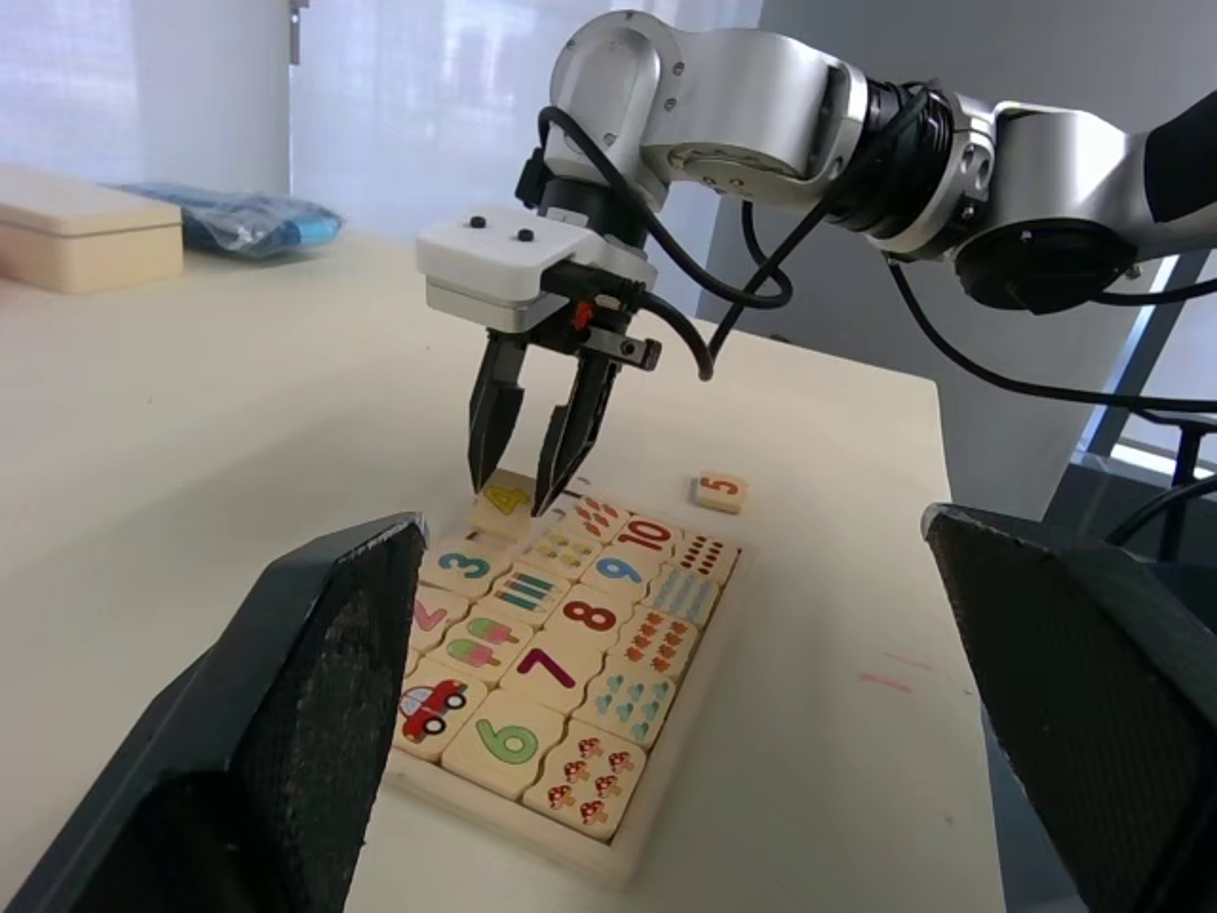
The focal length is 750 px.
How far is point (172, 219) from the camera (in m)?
0.607
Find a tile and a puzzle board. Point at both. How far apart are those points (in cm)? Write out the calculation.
Tile: pixel (501, 750), depth ≈ 22.9 cm
Puzzle board: pixel (573, 628), depth ≈ 28.7 cm
Offset in the image plane ≈ 3.1 cm
Depth offset = 28.7 - 22.9 = 5.8 cm
Straight-line distance = √(offset in the image plane² + depth offset²) = √(3.1² + 5.8²) = 6.6 cm
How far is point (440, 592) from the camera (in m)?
0.292
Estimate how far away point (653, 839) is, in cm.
21.3
